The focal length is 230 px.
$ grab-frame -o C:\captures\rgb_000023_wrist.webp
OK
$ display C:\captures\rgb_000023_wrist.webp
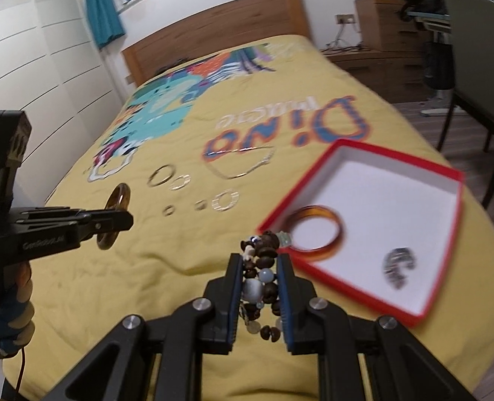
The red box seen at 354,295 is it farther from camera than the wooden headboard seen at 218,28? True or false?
False.
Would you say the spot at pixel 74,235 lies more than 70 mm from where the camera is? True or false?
True.
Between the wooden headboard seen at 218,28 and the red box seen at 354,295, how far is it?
About 1929 mm.
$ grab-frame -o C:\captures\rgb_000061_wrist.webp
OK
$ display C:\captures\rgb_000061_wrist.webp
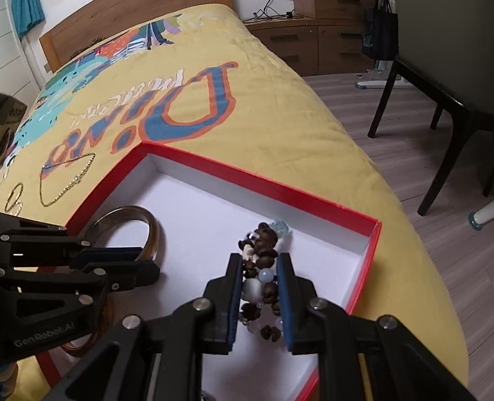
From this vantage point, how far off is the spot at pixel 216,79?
About 339 mm.
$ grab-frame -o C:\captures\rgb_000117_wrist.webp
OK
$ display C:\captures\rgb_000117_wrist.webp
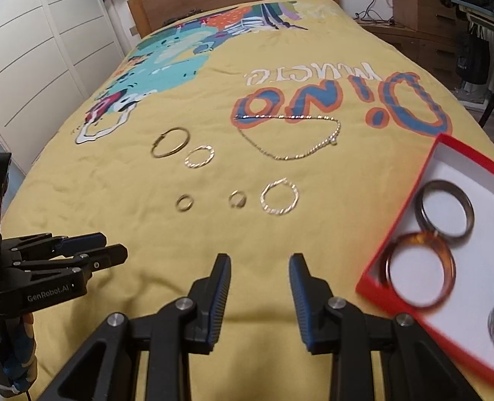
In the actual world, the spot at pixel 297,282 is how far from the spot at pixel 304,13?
About 1295 mm.
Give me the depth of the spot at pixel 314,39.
About 592 mm.
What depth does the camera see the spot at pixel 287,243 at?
About 202 mm.
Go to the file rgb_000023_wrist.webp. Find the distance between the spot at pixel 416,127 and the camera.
About 1111 mm.
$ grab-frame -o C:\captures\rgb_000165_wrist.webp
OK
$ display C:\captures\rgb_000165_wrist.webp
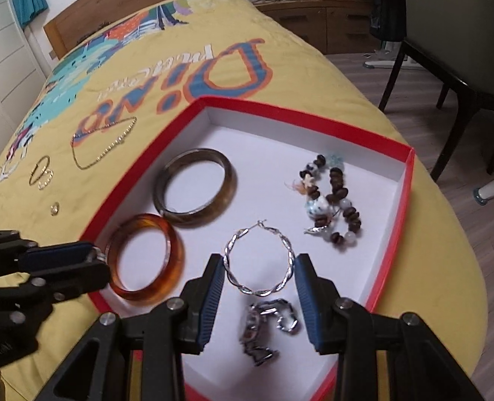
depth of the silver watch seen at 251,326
About 126 mm.
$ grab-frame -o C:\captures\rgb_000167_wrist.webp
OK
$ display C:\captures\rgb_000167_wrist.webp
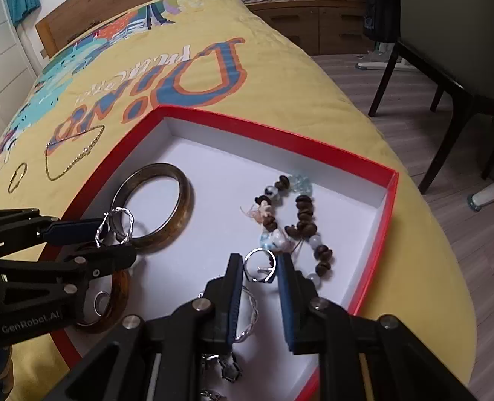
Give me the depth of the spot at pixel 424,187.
About 623 mm.
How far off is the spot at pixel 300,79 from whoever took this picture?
About 263 mm.
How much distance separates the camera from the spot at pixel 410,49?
About 483 mm.
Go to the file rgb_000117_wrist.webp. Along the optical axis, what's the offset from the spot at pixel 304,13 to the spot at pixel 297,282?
About -781 mm.
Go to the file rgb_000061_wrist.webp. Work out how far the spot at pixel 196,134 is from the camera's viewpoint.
About 245 mm.
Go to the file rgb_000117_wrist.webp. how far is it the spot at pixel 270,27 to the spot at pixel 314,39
About 352 mm.
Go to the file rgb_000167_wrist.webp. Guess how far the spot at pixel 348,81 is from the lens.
About 1074 mm.
